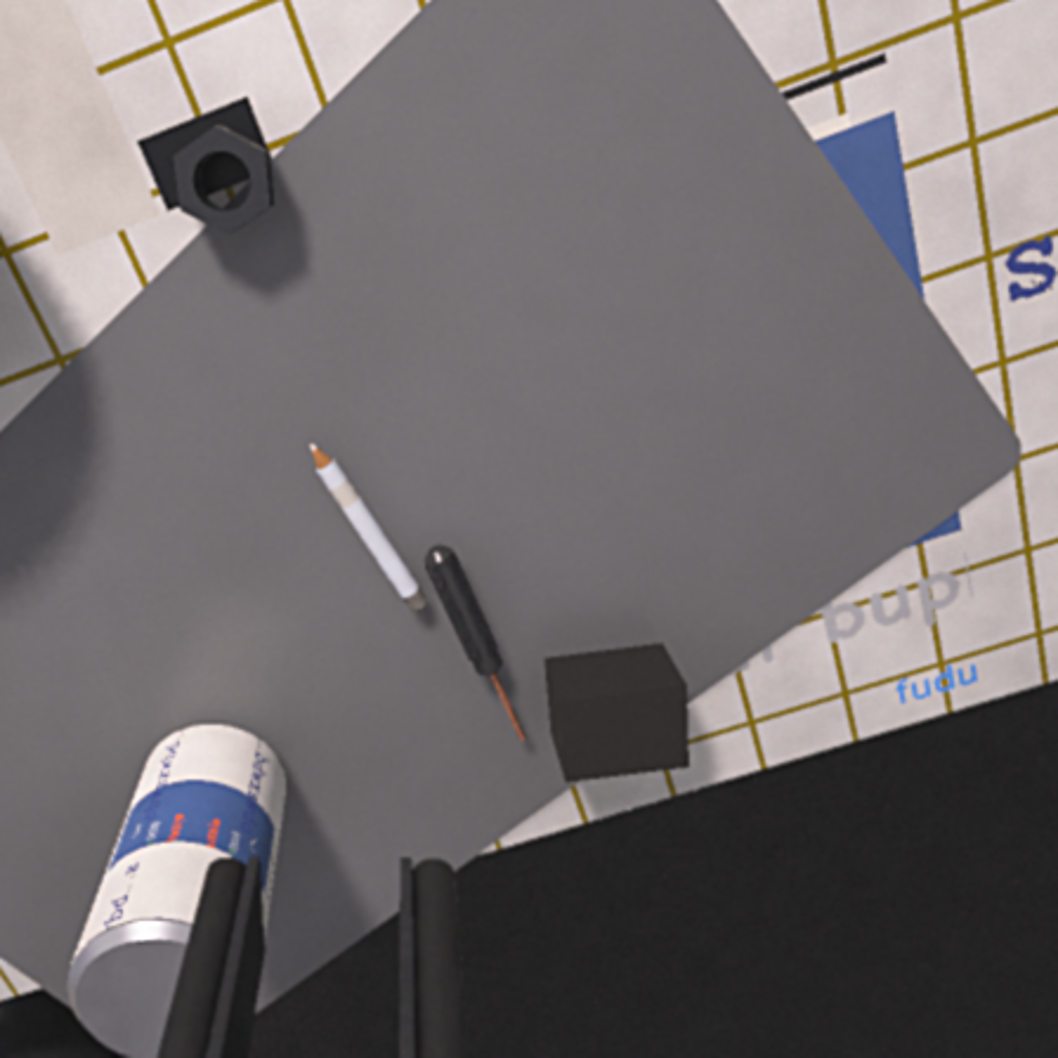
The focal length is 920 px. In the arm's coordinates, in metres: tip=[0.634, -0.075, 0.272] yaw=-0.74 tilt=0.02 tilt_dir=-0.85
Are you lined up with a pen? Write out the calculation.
Pen: pixel (369, 530)
Where the gripper would land: (358, 448)
Gap right in the image ≈ 0.004 m
Gap up in the image ≈ -0.033 m
Image right, in the arm's axes = (cos(yaw), sin(yaw)) = (cos(-0.74), sin(-0.74)) = (0.738, -0.674)
Image up, in the arm's axes = (-sin(yaw), cos(yaw)) = (0.674, 0.738)
Move = gap right · image right + gap up · image up = 0.004 · (0.738, -0.674) + (-0.033) · (0.674, 0.738) = (-0.019, -0.027) m
Goal = tip + move = (0.634, -0.075) + (-0.019, -0.027) = (0.615, -0.102) m
Length of the move = √((-0.019)² + (-0.027)²) = 0.033 m
Lined up (within 0.02 m)? 0.033 ≥ 0.02, so no
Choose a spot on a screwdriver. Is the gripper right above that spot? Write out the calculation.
Screwdriver: pixel (468, 619)
Where the gripper would land: (358, 448)
Gap right in the image ≈ 0.047 m
Gap up in the image ≈ -0.072 m
Image right, in the arm's axes = (cos(yaw), sin(yaw)) = (cos(-0.74), sin(-0.74)) = (0.738, -0.674)
Image up, in the arm's axes = (-sin(yaw), cos(yaw)) = (0.674, 0.738)
Move = gap right · image right + gap up · image up = 0.047 · (0.738, -0.674) + (-0.072) · (0.674, 0.738) = (-0.014, -0.085) m
Goal = tip + move = (0.634, -0.075) + (-0.014, -0.085) = (0.620, -0.160) m
Length of the move = √((-0.014)² + (-0.085)²) = 0.086 m
Lined up (within 0.02 m)? 0.086 ≥ 0.02, so no
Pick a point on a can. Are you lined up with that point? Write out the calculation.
Can: pixel (161, 874)
Where the gripper would land: (358, 448)
Gap right in the image ≈ -0.070 m
Gap up in the image ≈ -0.131 m
Image right, in the arm's axes = (cos(yaw), sin(yaw)) = (cos(-0.74), sin(-0.74)) = (0.738, -0.674)
Image up, in the arm's axes = (-sin(yaw), cos(yaw)) = (0.674, 0.738)
Move = gap right · image right + gap up · image up = -0.070 · (0.738, -0.674) + (-0.131) · (0.674, 0.738) = (-0.140, -0.049) m
Goal = tip + move = (0.634, -0.075) + (-0.140, -0.049) = (0.494, -0.124) m
Length of the move = √((-0.140)² + (-0.049)²) = 0.148 m
Lined up (within 0.02 m)? 0.148 ≥ 0.02, so no
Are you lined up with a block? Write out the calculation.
Block: pixel (617, 712)
Where the gripper would land: (358, 448)
Gap right in the image ≈ 0.109 m
Gap up in the image ≈ -0.104 m
Image right, in the arm's axes = (cos(yaw), sin(yaw)) = (cos(-0.74), sin(-0.74)) = (0.738, -0.674)
Image up, in the arm's axes = (-sin(yaw), cos(yaw)) = (0.674, 0.738)
Move = gap right · image right + gap up · image up = 0.109 · (0.738, -0.674) + (-0.104) · (0.674, 0.738) = (0.010, -0.150) m
Goal = tip + move = (0.634, -0.075) + (0.010, -0.150) = (0.644, -0.225) m
Length of the move = √(0.010² + (-0.150)²) = 0.150 m
Lined up (within 0.02 m)? 0.150 ≥ 0.02, so no
